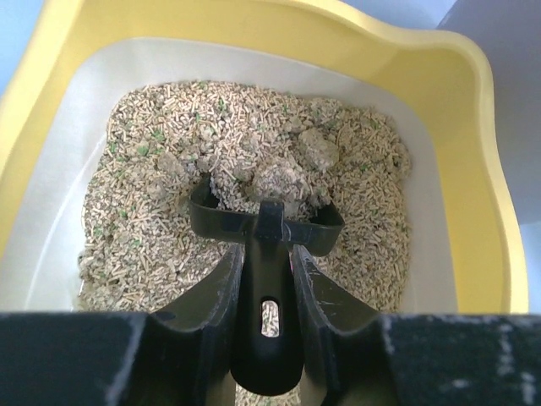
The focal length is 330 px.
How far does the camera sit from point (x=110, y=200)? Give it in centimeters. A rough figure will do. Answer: I'd say 24 cm.
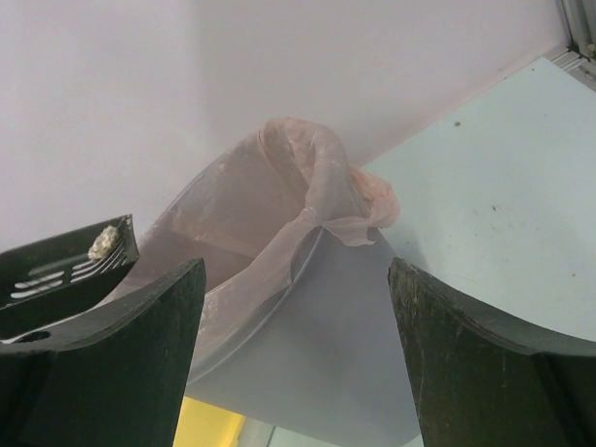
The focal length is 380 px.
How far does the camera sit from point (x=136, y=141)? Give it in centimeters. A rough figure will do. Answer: I'd say 69 cm.
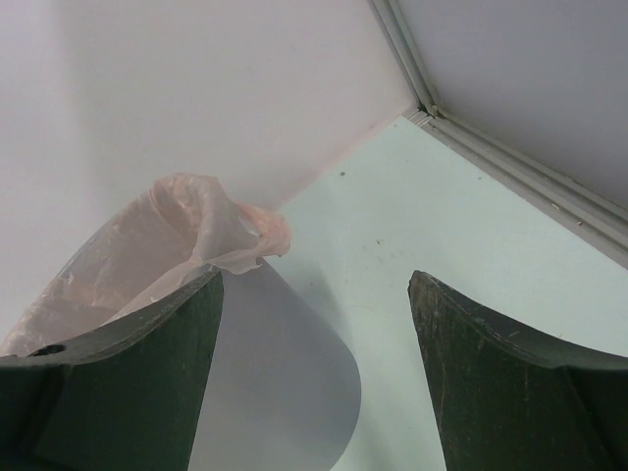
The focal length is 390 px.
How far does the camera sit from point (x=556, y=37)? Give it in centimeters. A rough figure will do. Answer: I'd say 35 cm.
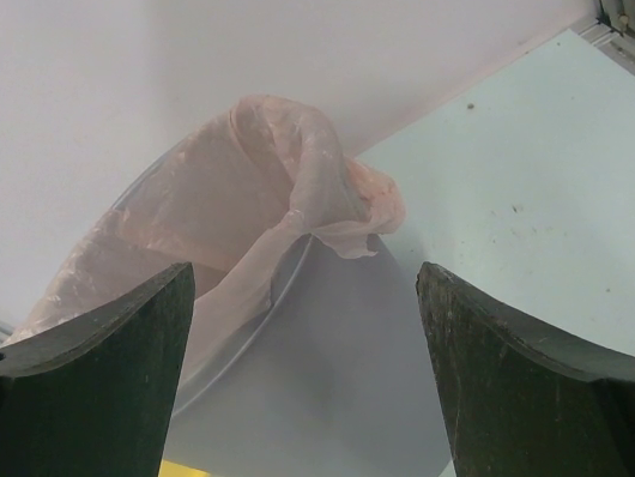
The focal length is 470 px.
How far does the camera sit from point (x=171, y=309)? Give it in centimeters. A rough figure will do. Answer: I'd say 13 cm.
